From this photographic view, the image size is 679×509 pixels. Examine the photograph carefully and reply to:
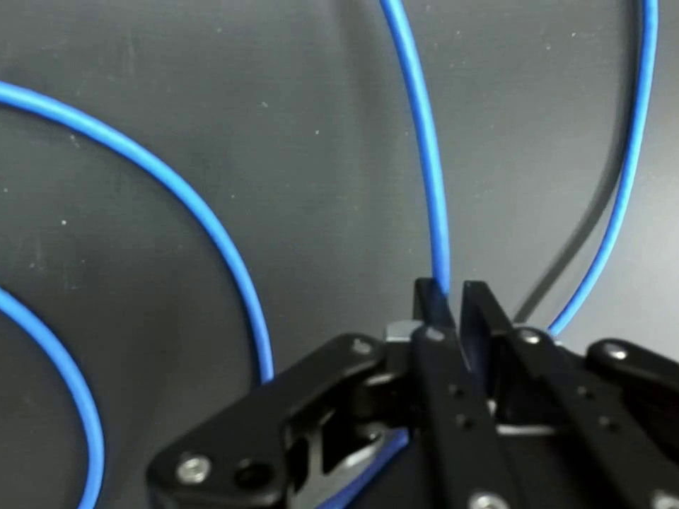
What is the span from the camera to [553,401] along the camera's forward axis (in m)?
0.096

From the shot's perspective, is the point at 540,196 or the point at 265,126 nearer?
the point at 265,126

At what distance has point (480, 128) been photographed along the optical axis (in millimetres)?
220

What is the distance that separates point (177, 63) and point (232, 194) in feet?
0.160

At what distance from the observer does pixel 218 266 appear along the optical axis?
208 mm

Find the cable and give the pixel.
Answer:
[427, 148]

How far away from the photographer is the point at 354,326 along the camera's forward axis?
0.789ft

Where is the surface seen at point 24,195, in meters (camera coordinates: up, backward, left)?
(0.020, -0.177, 0.104)

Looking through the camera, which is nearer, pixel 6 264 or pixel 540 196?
pixel 6 264

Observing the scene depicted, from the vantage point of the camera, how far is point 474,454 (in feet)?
0.256

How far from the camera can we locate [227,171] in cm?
19.4

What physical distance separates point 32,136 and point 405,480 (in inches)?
6.22

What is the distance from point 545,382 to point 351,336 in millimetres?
44

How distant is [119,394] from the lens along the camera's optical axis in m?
0.216

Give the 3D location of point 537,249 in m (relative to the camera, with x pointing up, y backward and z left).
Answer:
(0.002, -0.257, -0.099)

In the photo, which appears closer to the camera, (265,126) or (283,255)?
(265,126)

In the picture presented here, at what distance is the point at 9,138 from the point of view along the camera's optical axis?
0.555ft

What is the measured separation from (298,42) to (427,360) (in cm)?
12.7
